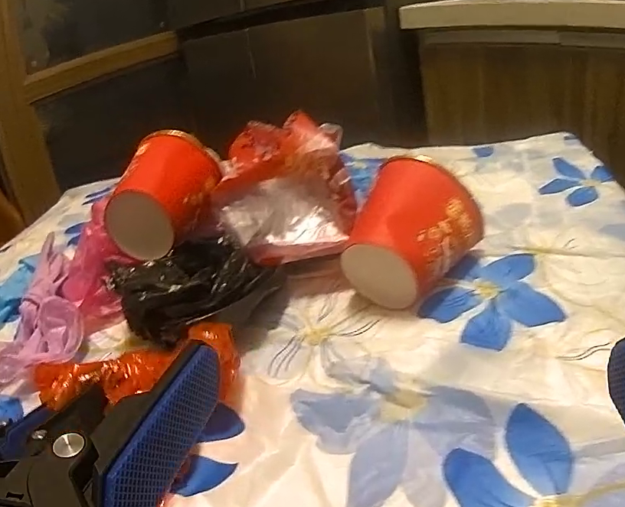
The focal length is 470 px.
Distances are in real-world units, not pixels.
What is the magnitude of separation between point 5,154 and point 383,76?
992mm

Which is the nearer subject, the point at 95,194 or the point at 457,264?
the point at 457,264

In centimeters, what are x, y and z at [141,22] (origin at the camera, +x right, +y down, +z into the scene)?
(-56.8, -69.2, 128.9)

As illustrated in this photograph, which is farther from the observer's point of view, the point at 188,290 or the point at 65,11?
the point at 65,11

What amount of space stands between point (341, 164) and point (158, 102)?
1262mm

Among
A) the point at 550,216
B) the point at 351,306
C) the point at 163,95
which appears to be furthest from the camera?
the point at 163,95

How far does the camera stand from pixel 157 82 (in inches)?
53.43

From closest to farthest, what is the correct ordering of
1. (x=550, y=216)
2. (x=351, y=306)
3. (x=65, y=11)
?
(x=351, y=306) < (x=550, y=216) < (x=65, y=11)

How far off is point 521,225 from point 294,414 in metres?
0.24

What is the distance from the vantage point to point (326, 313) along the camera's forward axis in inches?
11.86

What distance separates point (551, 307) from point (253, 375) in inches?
7.22

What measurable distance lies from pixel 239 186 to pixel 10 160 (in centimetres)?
110.1

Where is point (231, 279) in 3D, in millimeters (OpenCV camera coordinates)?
(-48, 15, 277)

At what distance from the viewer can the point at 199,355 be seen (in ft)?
0.35

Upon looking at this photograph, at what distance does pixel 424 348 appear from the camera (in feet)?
0.83

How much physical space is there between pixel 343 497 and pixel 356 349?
0.302ft

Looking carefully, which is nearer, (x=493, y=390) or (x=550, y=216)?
(x=493, y=390)

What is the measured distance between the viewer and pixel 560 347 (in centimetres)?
23.2

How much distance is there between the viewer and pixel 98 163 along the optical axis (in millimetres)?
1287

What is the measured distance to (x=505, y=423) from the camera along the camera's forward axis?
201 mm

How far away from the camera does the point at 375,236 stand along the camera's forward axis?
0.26 m

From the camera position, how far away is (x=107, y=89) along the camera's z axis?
1.25 m

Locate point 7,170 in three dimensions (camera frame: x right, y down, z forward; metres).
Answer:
(-0.837, -0.194, 1.071)
